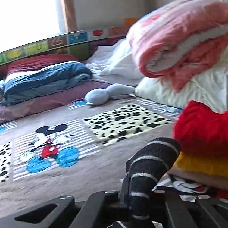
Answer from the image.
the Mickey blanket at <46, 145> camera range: 70.6cm.
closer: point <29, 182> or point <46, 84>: Point <29, 182>.
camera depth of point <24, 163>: 62.0cm.
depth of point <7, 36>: 140.4cm.
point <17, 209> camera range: 42.0cm.
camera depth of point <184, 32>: 74.4cm.
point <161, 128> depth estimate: 68.3cm.
